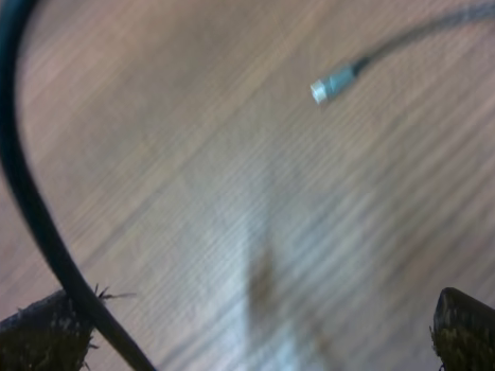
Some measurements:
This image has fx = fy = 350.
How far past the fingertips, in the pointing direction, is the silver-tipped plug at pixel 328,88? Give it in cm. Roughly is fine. 15
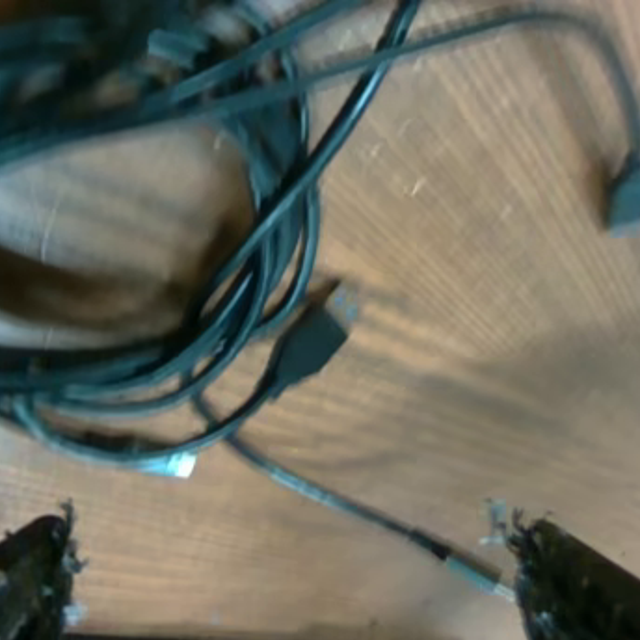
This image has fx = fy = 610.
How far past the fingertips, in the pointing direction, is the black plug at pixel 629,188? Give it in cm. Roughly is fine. 16
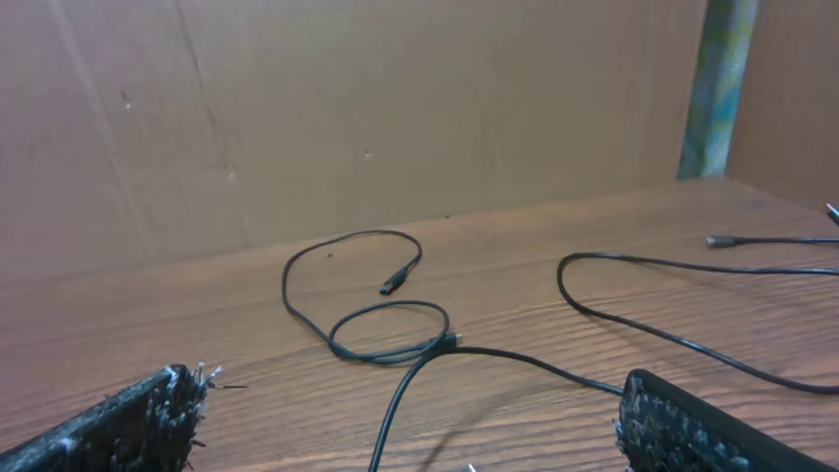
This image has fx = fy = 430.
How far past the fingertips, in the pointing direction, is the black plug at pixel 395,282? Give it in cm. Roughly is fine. 34
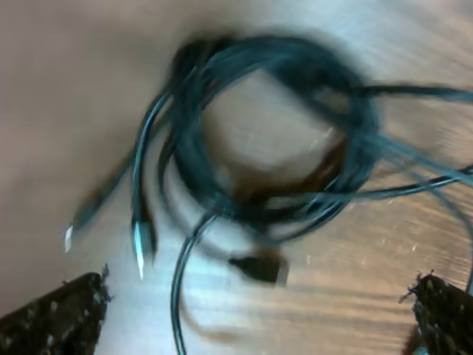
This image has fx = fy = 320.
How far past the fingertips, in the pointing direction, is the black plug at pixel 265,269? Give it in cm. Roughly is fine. 8
